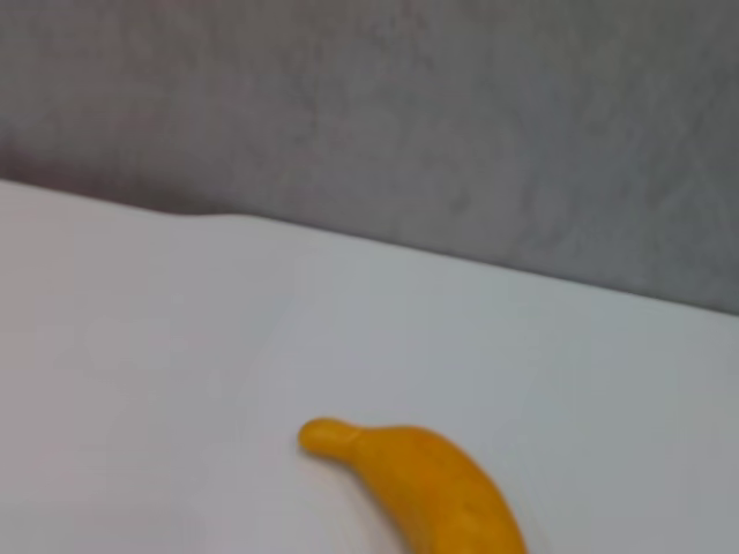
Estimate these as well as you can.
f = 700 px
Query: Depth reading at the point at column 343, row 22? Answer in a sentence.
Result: By my estimate, the point at column 343, row 22 is 43.0 cm from the camera.
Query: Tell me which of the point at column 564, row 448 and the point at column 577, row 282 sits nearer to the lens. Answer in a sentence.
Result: Between the point at column 564, row 448 and the point at column 577, row 282, the one that comes first in depth is the point at column 564, row 448.
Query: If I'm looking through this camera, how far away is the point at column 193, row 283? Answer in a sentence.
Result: By my estimate, the point at column 193, row 283 is 42.2 cm from the camera.
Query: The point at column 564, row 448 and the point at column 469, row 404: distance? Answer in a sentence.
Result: The point at column 469, row 404 lies at a distance from the point at column 564, row 448 of about 5.2 cm.
